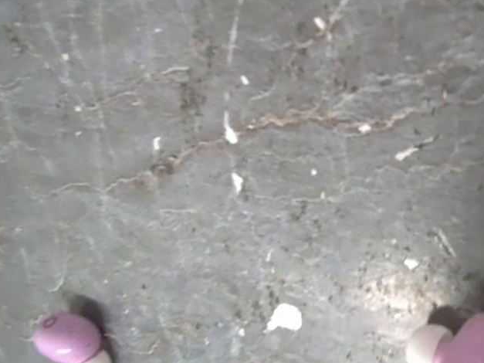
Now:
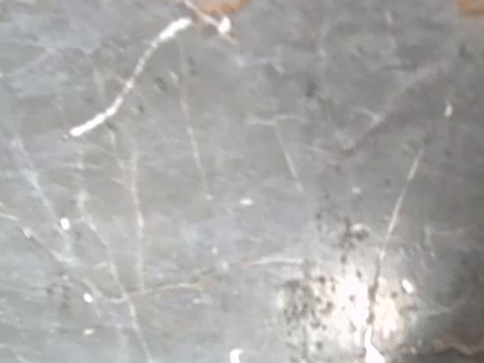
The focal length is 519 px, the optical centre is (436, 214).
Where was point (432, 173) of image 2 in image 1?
out of view
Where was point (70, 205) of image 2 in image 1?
[68, 43]
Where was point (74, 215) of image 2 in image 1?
[70, 50]
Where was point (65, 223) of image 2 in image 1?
[65, 56]
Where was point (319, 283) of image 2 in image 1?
[198, 83]
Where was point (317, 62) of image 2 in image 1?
out of view
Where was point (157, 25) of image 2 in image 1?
out of view
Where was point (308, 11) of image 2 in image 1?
out of view
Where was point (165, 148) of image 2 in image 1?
out of view
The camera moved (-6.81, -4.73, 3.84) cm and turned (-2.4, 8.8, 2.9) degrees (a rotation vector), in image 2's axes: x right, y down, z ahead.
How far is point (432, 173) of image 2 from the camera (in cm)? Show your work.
Match in image 1: out of view, so can't triangulate
Estimated depth ≈ 8.1 cm
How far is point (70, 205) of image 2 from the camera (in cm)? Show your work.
Match in image 1: (68, 43)
Lens distortion: small, but non-square pixels can throw off triangulation
Estimated depth ≈ 9.8 cm
